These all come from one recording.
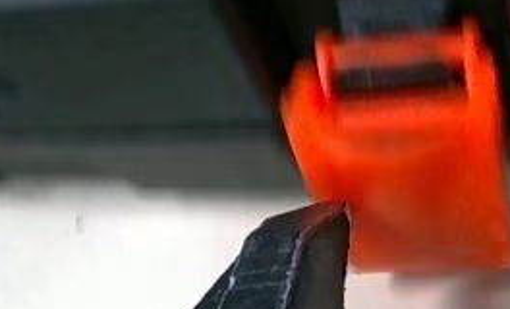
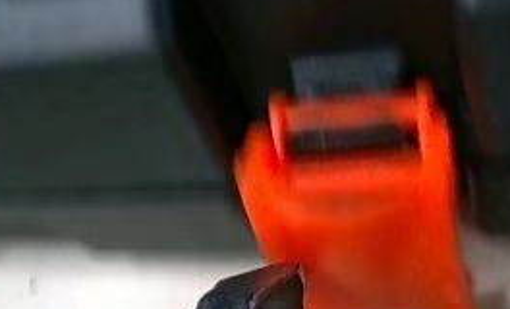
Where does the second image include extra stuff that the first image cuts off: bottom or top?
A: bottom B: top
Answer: B
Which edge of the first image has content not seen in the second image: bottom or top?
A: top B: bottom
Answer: B
